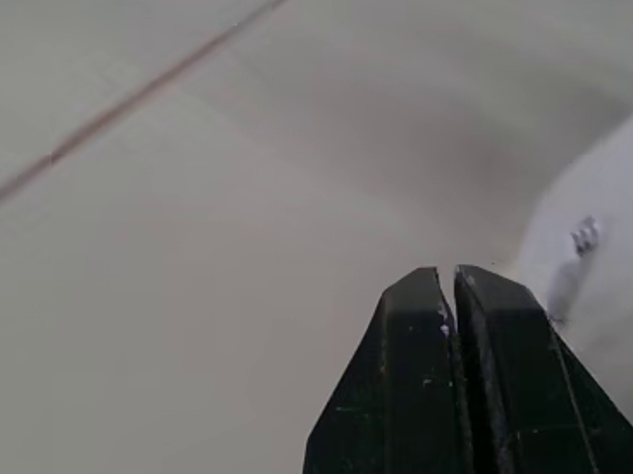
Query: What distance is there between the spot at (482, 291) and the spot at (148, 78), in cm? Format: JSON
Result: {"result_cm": 19.2}
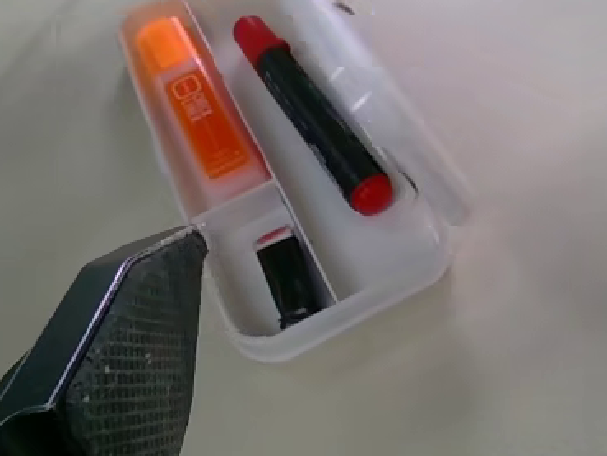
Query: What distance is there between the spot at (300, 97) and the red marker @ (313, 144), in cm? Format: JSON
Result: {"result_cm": 2.2}
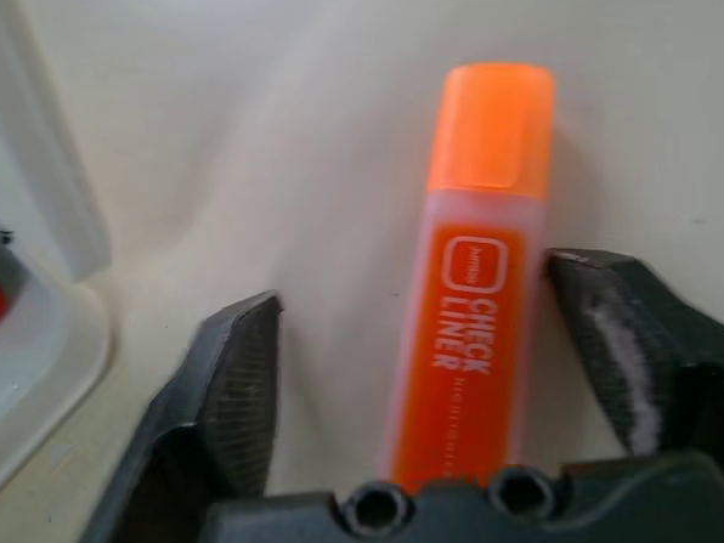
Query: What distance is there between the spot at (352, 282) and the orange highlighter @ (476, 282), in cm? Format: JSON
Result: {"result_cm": 3.1}
